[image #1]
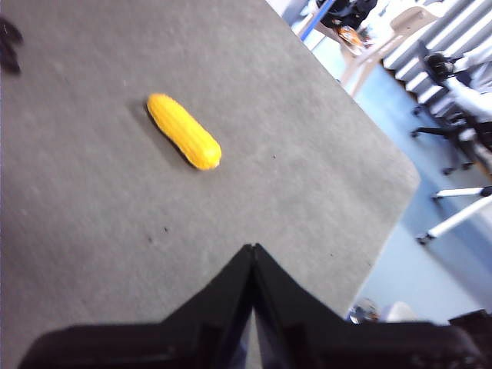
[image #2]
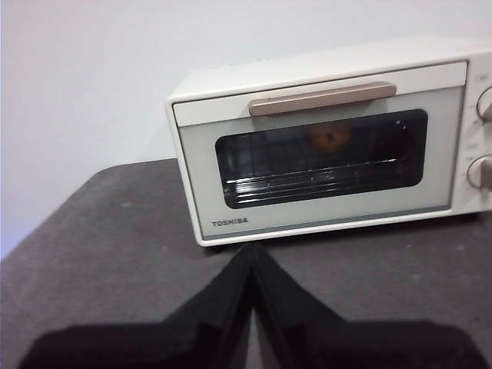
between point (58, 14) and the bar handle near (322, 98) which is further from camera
point (58, 14)
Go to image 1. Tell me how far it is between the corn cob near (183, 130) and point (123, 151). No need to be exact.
3 inches
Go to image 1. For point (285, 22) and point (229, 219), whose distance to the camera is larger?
point (285, 22)
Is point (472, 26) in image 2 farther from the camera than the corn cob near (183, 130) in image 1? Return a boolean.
true
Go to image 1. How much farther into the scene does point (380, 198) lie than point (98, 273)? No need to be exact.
13 inches
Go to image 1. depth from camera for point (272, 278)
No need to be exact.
4 inches
